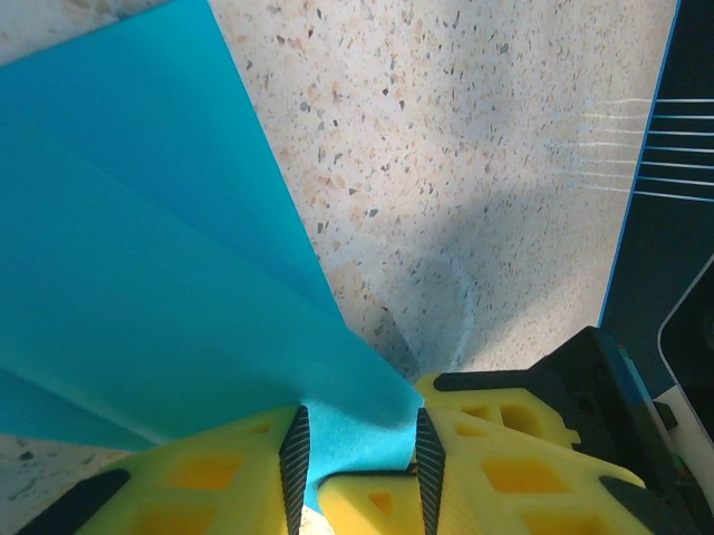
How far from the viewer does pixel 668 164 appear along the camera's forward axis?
0.505 metres

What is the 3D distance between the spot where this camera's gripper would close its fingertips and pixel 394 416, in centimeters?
2.1

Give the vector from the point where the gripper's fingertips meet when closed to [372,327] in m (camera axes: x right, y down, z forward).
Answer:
(0.003, -0.016, 0.042)

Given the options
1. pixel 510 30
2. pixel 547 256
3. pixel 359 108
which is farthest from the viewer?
pixel 547 256

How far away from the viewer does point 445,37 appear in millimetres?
130

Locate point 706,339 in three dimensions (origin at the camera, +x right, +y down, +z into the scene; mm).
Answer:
(79, 16, 97)

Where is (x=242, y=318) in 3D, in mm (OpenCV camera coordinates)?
(-21, 10, 81)

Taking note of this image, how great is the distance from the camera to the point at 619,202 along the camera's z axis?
43.9 centimetres

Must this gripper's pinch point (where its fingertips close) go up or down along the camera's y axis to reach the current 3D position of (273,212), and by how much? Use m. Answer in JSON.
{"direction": "up", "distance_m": 0.046}

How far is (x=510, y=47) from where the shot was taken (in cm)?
16.6

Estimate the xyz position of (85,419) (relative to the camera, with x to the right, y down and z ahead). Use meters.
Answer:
(-0.044, 0.025, 0.069)

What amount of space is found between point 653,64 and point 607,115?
0.159 m

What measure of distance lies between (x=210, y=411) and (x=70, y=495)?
26 millimetres

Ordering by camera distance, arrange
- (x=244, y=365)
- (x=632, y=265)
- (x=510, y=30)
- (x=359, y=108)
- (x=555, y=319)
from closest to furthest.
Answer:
(x=244, y=365)
(x=359, y=108)
(x=510, y=30)
(x=555, y=319)
(x=632, y=265)

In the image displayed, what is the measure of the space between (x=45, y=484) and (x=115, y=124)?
59mm

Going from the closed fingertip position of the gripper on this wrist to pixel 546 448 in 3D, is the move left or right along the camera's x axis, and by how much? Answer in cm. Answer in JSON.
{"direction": "right", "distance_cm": 2.9}

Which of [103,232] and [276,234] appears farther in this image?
[276,234]

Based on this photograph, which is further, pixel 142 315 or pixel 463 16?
pixel 463 16

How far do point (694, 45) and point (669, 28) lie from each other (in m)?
0.066

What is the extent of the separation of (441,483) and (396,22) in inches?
4.19

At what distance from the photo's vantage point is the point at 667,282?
525 mm

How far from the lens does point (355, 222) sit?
4.62 inches

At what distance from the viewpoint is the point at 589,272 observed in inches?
15.61

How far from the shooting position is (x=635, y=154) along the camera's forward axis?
0.452 m

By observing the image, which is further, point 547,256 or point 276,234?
point 547,256

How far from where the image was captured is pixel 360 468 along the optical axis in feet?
0.359

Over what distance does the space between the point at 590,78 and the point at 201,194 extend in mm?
269
